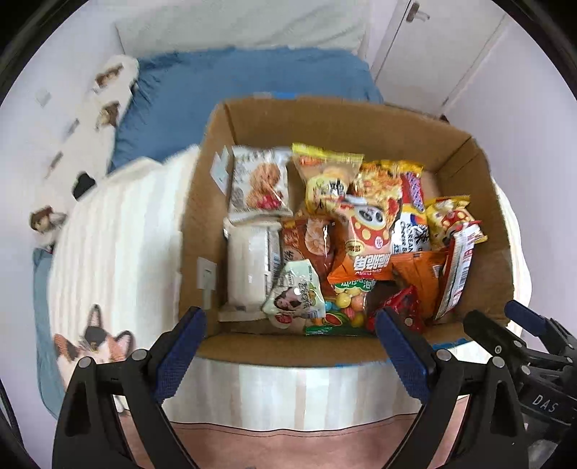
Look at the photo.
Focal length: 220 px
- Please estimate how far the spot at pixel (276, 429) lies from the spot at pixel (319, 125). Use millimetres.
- about 421 mm
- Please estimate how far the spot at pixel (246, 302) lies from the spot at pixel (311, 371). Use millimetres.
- about 126 mm
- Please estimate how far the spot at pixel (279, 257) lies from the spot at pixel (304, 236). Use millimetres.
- about 41 mm
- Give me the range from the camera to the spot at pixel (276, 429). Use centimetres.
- about 24.1 cm
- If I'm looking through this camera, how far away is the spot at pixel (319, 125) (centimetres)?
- about 25.6 cm
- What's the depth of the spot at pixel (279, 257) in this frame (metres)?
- about 0.270 m
